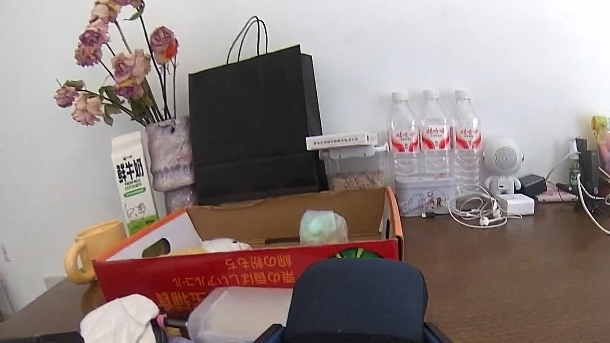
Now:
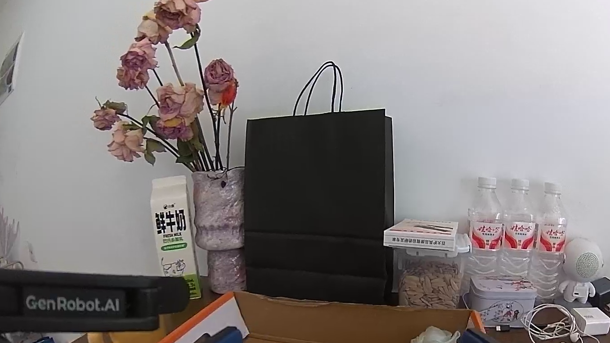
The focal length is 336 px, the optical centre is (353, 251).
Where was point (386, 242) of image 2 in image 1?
[309, 147]
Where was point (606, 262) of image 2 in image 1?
[527, 157]
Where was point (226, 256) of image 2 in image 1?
[181, 194]
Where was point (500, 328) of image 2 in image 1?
[425, 215]
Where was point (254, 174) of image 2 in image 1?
[197, 118]
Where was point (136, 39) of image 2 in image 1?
[91, 21]
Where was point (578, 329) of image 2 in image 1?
[500, 208]
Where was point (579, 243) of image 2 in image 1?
[496, 141]
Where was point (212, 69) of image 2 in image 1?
[156, 35]
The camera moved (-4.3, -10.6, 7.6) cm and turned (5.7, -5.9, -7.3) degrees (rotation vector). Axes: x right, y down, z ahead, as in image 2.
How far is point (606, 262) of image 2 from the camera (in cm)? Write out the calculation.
Same point in image 1: (527, 157)
Lens distortion: too large to triangulate
Depth: about 53.9 cm
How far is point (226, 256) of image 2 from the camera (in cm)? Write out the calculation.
Same point in image 1: (181, 194)
Lens distortion: too large to triangulate
Depth: about 60.8 cm
